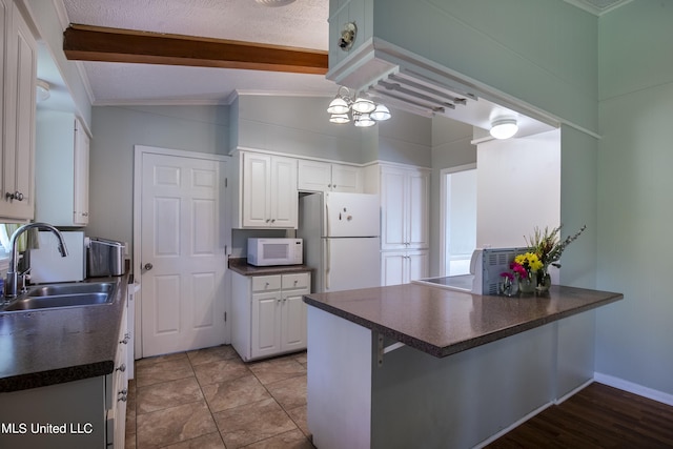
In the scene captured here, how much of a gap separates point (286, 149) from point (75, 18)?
1989mm

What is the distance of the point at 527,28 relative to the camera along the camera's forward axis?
2057 mm

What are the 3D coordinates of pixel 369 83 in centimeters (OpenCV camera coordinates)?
(16, -68, 160)

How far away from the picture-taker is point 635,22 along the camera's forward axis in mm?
2568

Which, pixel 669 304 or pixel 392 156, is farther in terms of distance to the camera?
pixel 392 156

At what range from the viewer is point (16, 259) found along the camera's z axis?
1794mm

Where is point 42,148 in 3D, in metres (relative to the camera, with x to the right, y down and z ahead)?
(-1.93, -0.50, 2.17)

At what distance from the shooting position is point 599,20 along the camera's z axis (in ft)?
9.05

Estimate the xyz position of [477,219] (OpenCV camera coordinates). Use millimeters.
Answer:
(1221, -45, 2859)

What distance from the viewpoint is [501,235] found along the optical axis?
2688 mm

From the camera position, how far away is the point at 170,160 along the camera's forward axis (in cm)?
332

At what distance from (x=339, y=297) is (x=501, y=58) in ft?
5.43

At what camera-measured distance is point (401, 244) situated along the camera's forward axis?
414 centimetres

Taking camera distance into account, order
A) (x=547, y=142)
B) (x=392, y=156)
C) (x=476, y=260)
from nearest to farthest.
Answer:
(x=476, y=260)
(x=547, y=142)
(x=392, y=156)

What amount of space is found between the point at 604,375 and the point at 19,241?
4.38 metres

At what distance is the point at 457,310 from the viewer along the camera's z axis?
1.59 m

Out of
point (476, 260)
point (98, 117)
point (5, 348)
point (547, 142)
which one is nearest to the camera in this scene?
point (5, 348)

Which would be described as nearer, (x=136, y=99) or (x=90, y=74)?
(x=90, y=74)

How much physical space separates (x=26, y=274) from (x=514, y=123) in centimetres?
332

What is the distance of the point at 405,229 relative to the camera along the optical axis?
4172 millimetres

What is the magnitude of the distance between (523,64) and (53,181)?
312 cm

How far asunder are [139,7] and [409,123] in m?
3.10

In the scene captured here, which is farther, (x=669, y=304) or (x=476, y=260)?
(x=669, y=304)
